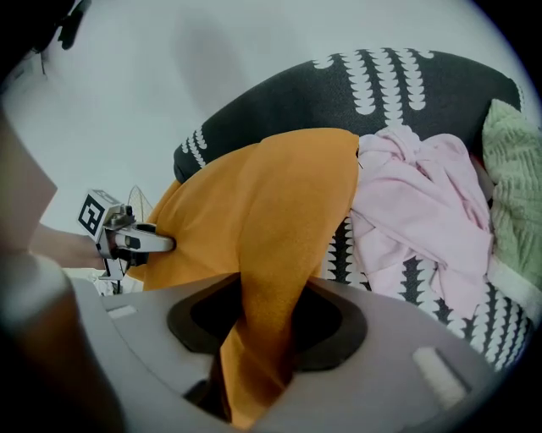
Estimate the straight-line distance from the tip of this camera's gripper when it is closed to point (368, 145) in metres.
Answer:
0.367

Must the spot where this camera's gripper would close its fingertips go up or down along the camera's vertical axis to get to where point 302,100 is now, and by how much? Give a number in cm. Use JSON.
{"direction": "up", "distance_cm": 36.3}

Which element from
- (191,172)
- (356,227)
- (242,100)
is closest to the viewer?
(356,227)

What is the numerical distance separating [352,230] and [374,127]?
281 mm

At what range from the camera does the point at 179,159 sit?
23.20 inches

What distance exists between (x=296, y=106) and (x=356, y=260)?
413 mm

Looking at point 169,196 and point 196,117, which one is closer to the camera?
point 196,117

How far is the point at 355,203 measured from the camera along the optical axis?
243mm

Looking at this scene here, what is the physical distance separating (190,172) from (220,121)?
347mm

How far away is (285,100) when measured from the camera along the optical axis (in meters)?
0.289

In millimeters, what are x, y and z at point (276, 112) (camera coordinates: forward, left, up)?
(318, -21, 301)

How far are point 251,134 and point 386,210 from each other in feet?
1.405

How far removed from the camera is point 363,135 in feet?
0.874

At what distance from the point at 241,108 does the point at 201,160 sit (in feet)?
1.009

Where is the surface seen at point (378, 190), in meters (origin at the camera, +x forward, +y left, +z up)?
(0.201, -0.211, 0.045)

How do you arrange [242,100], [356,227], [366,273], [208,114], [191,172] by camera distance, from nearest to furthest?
[366,273]
[356,227]
[242,100]
[208,114]
[191,172]

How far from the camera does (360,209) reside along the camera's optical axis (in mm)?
234

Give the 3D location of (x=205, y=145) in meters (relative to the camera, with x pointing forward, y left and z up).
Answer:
(0.479, 0.275, 0.298)

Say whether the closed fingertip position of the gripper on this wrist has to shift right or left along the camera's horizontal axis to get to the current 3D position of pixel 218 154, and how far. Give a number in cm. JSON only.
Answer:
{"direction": "left", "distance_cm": 20.2}

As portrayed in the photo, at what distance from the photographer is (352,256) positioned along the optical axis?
0.232 m

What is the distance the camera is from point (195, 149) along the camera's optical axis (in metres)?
0.513

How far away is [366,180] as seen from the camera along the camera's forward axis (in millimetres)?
225

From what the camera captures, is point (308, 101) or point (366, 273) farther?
point (308, 101)

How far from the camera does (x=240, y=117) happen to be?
36.7 cm

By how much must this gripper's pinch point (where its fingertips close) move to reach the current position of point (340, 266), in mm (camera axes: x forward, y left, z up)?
(135, -157, -60)

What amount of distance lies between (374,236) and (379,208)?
5.5cm

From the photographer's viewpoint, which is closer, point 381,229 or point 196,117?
point 381,229
